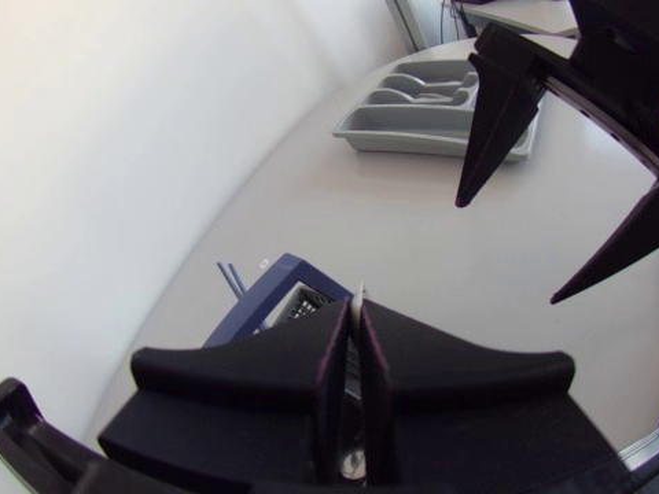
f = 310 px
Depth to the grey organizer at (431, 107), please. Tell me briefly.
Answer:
The z-distance from the camera to the grey organizer at (431, 107) is 18.3 in.
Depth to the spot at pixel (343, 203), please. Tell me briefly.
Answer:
The z-distance from the camera to the spot at pixel (343, 203) is 20.2 in.
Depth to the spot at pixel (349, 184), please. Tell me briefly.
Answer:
The z-distance from the camera to the spot at pixel (349, 184) is 21.1 in.
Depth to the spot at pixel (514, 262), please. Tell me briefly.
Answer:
The z-distance from the camera to the spot at pixel (514, 262) is 12.0 in.
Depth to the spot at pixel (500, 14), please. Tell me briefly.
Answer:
The z-distance from the camera to the spot at pixel (500, 14) is 28.2 in.
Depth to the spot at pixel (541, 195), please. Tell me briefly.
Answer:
The z-distance from the camera to the spot at pixel (541, 195) is 12.9 in.
